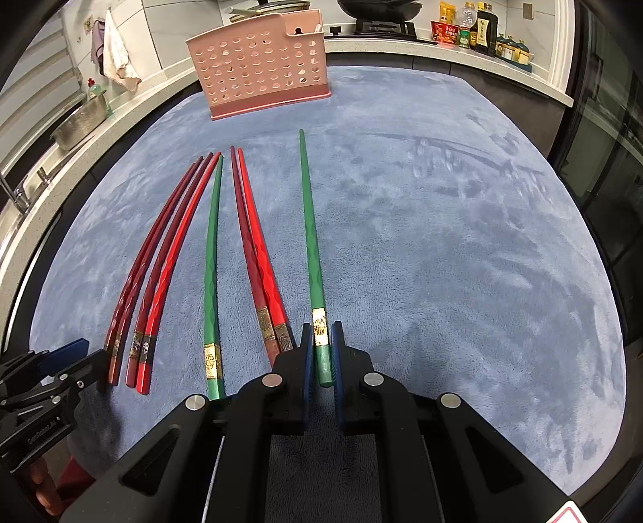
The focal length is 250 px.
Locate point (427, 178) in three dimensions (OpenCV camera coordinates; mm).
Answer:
(84, -75, 179)

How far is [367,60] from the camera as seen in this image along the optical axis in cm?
51.9

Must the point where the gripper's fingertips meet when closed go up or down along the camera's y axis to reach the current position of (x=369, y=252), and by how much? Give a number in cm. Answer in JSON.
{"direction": "up", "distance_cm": 4.7}

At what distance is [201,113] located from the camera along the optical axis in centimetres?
34.2

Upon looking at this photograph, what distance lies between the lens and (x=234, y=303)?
0.460ft

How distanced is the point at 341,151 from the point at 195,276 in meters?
0.16

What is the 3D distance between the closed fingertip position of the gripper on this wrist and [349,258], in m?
0.05

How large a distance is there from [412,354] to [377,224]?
0.09 metres

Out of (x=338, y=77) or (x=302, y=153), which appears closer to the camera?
(x=302, y=153)

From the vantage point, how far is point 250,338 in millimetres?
128

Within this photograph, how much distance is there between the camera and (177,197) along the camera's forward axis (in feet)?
0.67

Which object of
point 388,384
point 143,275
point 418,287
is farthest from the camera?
point 143,275

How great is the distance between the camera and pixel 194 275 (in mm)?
154

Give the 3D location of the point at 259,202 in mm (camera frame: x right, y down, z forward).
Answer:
(-49, -52, 183)

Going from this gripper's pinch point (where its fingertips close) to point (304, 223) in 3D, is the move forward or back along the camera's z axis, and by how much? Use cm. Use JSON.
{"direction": "forward", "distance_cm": 3.7}

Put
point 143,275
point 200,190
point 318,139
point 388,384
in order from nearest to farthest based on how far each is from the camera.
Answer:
point 388,384 < point 143,275 < point 200,190 < point 318,139

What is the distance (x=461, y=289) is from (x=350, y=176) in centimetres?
12.0

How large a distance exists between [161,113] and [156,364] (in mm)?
675

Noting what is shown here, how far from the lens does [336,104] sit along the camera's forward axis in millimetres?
274

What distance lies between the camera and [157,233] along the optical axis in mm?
179

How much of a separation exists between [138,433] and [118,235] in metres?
0.20

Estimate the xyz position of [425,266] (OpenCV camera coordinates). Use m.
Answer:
(0.060, -0.002, 0.138)

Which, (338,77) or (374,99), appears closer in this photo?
(374,99)

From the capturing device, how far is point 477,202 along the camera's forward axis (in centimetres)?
16.2

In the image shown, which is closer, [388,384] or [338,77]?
[388,384]

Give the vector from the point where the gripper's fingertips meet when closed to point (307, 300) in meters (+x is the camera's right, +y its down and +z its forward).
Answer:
(-0.010, -0.020, 0.007)
